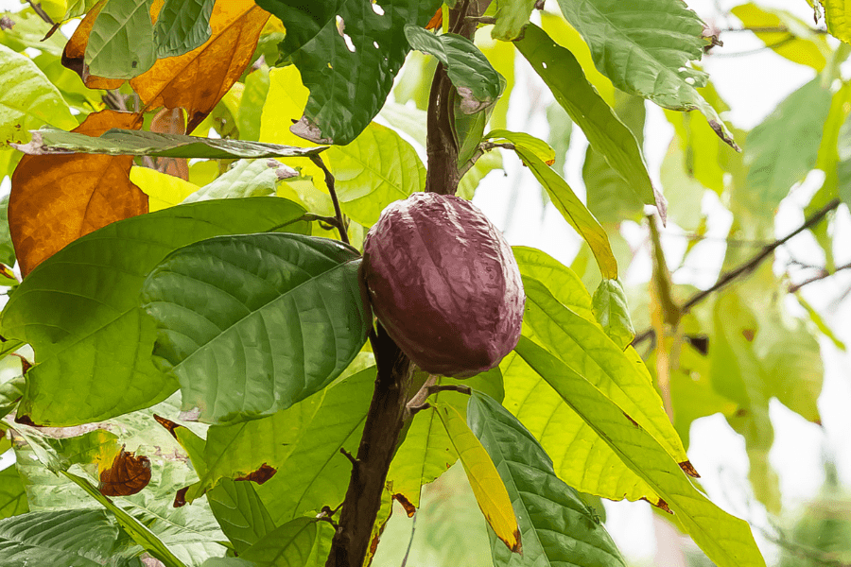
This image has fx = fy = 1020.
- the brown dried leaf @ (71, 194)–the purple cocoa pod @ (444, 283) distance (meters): 0.361
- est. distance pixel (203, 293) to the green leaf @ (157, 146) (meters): 0.101
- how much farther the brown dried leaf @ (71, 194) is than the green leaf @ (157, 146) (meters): 0.190
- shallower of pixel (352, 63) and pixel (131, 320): pixel (352, 63)
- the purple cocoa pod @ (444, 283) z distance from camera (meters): 0.679
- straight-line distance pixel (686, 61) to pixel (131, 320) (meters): 0.461
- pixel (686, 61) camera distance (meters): 0.746
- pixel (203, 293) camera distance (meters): 0.680
